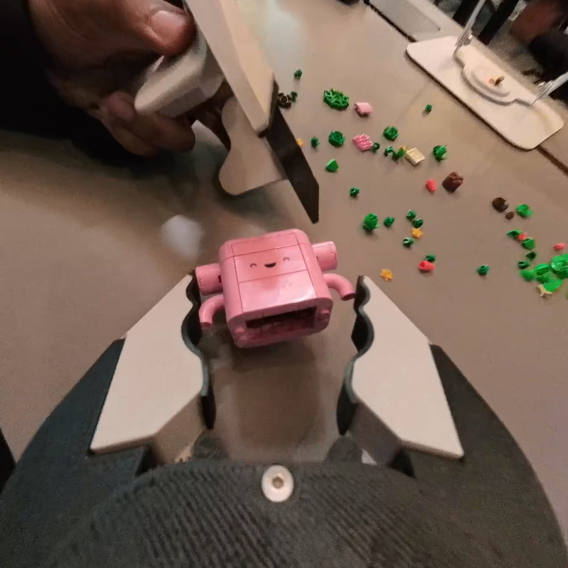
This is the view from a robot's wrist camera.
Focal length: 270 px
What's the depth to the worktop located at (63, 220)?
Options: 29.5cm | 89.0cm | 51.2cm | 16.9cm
16.9cm
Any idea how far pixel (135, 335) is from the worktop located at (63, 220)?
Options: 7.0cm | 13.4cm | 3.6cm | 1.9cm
13.4cm
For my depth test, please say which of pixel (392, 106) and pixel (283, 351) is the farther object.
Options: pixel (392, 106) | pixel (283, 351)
pixel (392, 106)
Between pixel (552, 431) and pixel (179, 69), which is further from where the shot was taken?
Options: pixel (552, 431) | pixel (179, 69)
pixel (552, 431)
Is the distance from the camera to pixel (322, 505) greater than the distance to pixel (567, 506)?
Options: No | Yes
No
